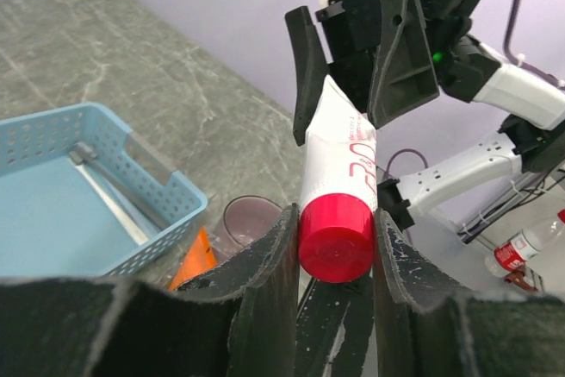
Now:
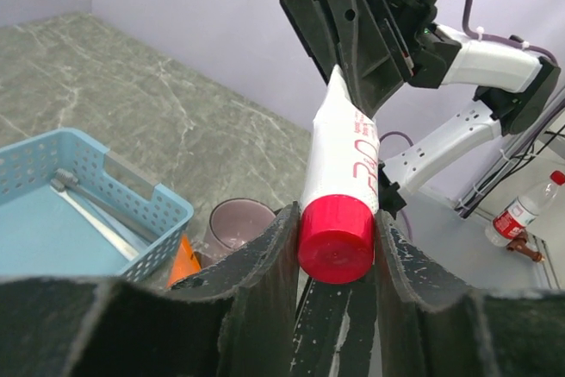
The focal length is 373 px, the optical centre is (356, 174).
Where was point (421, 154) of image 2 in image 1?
[437, 177]
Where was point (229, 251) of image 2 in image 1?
[239, 247]
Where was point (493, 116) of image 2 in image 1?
[515, 151]
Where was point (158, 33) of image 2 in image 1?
[190, 20]
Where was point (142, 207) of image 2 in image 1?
[156, 191]
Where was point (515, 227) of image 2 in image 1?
[516, 259]
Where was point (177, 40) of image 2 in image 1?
[207, 30]
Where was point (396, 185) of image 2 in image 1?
[407, 203]
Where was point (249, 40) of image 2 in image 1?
[278, 40]
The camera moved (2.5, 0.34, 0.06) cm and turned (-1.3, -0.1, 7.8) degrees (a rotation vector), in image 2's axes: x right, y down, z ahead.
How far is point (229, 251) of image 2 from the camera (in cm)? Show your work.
In image 1: (239, 247)
Lens distortion: small
Corrected for the turn = (239, 247) rotated by (1.3, 0.1, -7.8) degrees = (251, 253)
Parallax in x = 251 - 229 = 22 px
Pixels from centre = 251 - 356 = -105 px
Depth = (focal length · move right - pixels from centre · move ahead) / parallax = (373 · 2.5 - (-105) · 0.06) / 22 = (932.5 - (-6.3)) / 22 = 938.8 / 22 = 42.7 cm
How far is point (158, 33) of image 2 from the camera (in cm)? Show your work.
In image 1: (190, 20)
Lens distortion: small
Corrected for the turn = (190, 20) rotated by (1.3, 0.1, -7.8) degrees = (169, 34)
Parallax in x = 169 - 158 = 11 px
Pixels from centre = 169 - 356 = -187 px
Depth = (focal length · move right - pixels from centre · move ahead) / parallax = (373 · 2.5 - (-187) · 0.06) / 11 = (932.5 - (-11.22)) / 11 = 943.72 / 11 = 85.8 cm
